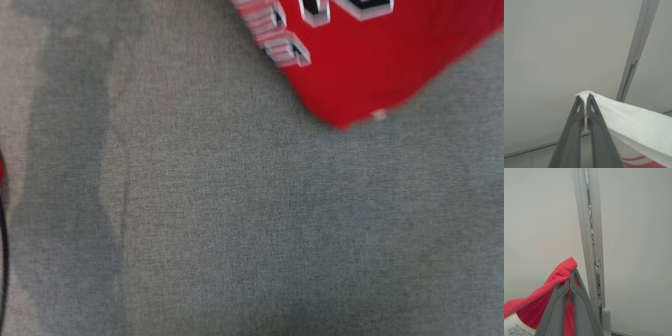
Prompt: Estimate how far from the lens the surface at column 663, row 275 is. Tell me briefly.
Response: Depth: 15.1 inches.

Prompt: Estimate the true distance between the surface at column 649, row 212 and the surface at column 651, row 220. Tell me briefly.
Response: About 0.8 inches apart.

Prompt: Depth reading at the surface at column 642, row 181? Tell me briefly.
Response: Somewhere near 11.9 inches.

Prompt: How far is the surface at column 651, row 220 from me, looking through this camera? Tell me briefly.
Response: 13.0 inches from the camera.

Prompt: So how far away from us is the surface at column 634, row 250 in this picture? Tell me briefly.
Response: The depth is 14.6 inches.

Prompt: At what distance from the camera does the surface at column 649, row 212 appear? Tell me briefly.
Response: The camera is 12.8 inches from the surface at column 649, row 212.

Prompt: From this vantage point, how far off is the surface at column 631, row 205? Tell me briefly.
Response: Close to 12.8 inches.

